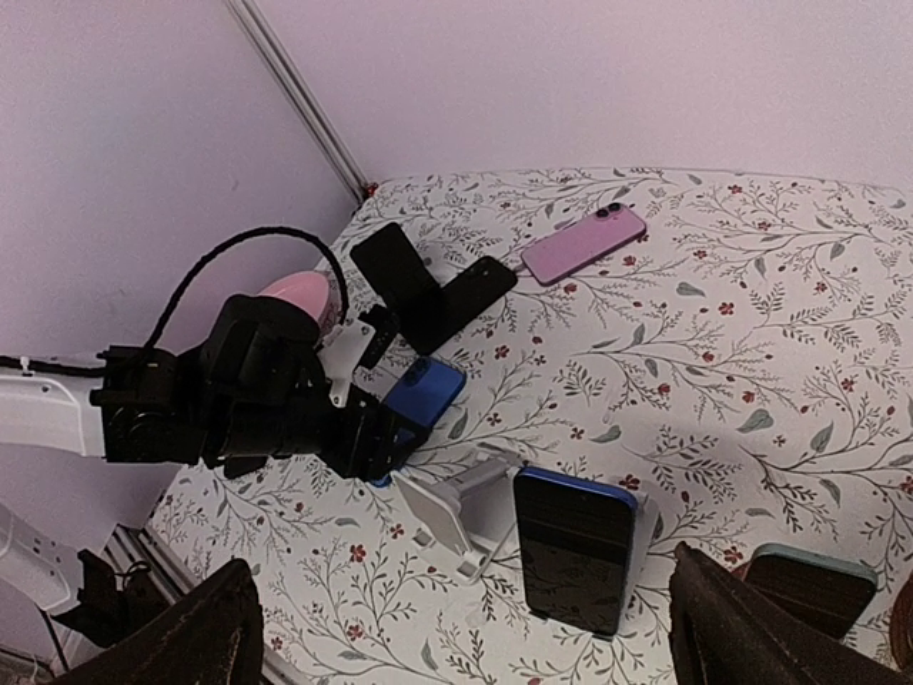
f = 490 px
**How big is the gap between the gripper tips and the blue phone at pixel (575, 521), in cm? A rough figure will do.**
17 centimeters

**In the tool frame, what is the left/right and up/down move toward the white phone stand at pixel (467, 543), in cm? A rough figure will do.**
right by 1 centimeter and down by 19 centimeters

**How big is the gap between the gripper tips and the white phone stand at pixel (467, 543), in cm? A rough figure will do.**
26 centimeters

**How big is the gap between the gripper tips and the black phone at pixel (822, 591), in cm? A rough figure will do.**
20 centimeters

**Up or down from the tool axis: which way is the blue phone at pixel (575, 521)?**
down

